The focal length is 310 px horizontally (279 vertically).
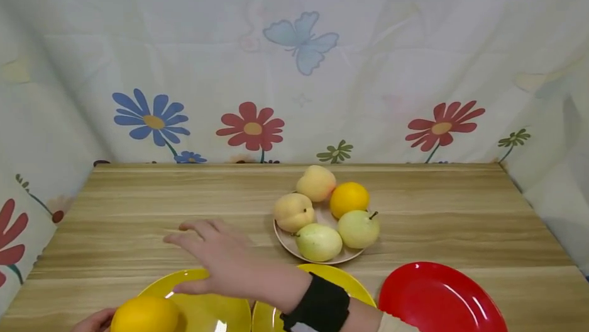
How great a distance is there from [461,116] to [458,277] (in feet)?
1.176

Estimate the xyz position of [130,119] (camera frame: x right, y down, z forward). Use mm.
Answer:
(-346, -110, 654)

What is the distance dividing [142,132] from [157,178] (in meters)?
0.120

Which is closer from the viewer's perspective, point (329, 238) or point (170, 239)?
point (170, 239)

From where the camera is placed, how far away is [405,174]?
75.1cm

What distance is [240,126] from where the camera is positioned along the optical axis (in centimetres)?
67.6

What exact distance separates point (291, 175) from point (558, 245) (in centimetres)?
56.9

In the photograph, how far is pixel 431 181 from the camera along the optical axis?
72.7 centimetres

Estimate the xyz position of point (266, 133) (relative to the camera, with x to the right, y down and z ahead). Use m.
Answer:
(-0.063, -0.083, 0.696)

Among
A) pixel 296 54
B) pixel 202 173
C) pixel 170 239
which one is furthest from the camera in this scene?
pixel 202 173

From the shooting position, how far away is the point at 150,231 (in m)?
0.622

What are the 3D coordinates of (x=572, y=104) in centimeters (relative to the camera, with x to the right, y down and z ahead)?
(54.6, -13.4, 59.4)

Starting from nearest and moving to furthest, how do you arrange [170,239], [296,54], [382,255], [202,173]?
[170,239]
[296,54]
[382,255]
[202,173]

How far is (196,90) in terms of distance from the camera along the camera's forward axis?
59.4 centimetres

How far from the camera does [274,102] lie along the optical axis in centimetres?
62.4

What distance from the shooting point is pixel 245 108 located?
63.9 centimetres

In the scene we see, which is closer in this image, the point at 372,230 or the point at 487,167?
the point at 372,230

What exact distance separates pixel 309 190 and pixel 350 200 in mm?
85

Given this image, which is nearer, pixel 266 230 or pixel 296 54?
pixel 296 54

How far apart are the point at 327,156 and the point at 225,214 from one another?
283mm

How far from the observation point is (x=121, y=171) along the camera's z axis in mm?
742

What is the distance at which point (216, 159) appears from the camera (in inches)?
30.23

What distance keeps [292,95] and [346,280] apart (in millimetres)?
389
